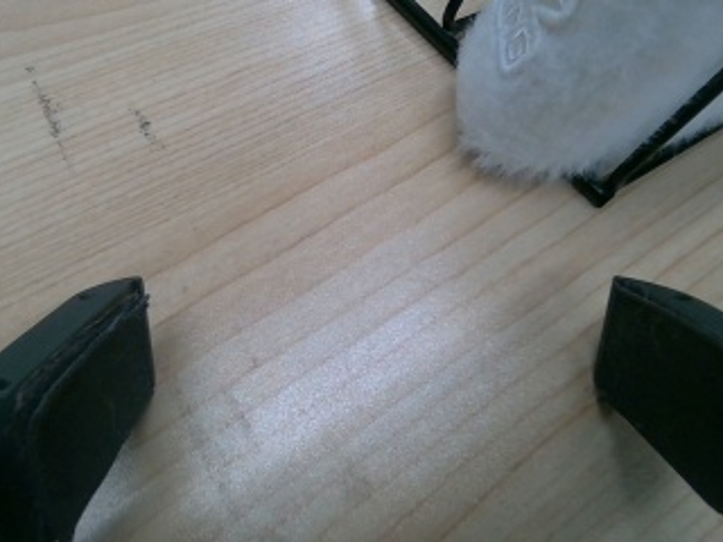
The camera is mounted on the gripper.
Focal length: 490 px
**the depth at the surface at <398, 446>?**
around 9.5 cm

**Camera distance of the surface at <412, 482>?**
around 9.3 cm

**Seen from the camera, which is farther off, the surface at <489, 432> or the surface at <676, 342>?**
the surface at <489, 432>

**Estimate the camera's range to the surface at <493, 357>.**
around 10.4 cm

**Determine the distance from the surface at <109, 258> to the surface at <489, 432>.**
around 9.0 cm

